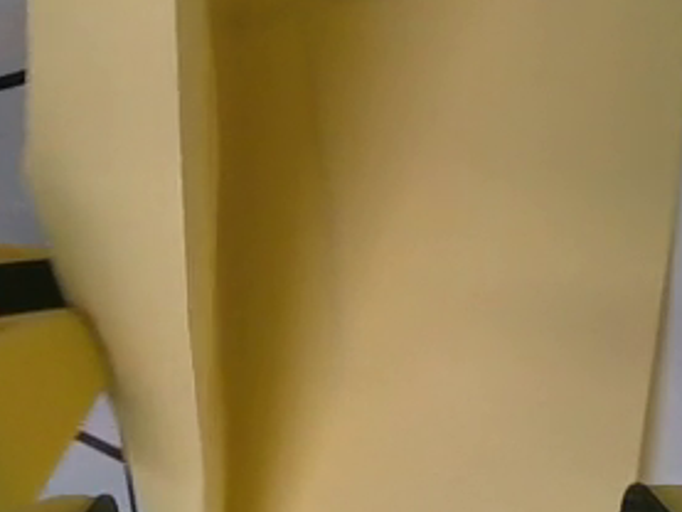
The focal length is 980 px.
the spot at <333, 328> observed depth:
16.6 centimeters
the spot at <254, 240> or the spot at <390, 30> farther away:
the spot at <254, 240>
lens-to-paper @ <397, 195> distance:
14.9 centimeters
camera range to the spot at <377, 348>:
15.9 centimeters
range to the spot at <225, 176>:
18.1 centimeters
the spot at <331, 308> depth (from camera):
16.5 centimeters
